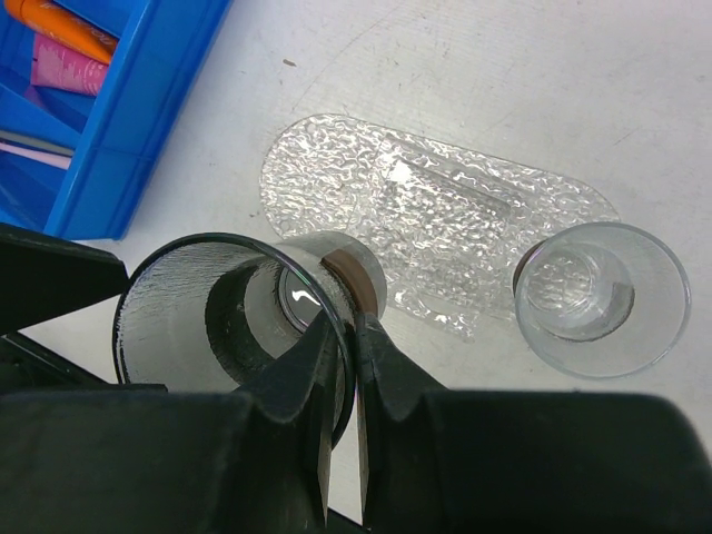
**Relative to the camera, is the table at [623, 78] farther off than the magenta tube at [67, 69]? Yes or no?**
no

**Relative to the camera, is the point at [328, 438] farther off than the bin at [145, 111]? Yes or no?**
no

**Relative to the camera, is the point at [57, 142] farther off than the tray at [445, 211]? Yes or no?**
yes

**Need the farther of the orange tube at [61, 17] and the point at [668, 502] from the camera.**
The orange tube at [61, 17] is deeper.

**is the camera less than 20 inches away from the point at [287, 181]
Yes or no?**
yes

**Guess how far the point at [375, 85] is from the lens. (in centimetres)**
About 35.0 centimetres from the camera.

